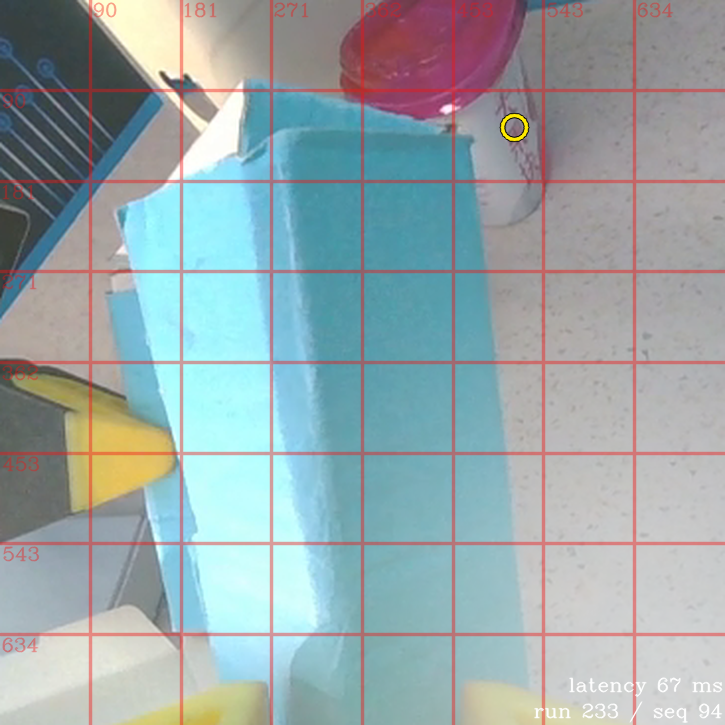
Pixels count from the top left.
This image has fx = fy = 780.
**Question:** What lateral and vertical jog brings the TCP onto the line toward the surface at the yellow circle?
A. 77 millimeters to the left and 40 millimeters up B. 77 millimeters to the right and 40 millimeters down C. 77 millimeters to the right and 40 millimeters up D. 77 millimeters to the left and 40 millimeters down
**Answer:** C. 77 millimeters to the right and 40 millimeters up

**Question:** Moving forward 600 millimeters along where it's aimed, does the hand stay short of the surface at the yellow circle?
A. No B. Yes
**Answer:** A. No

